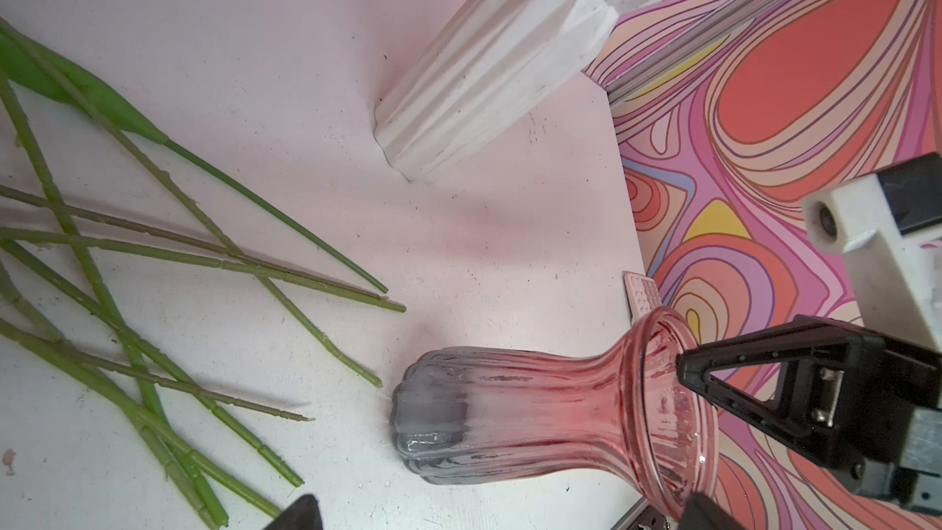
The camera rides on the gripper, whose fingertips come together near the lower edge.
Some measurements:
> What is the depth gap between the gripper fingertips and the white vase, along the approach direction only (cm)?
approx. 22.3 centimetres
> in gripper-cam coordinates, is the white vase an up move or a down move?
up
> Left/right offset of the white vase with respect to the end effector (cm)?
2.1 centimetres right
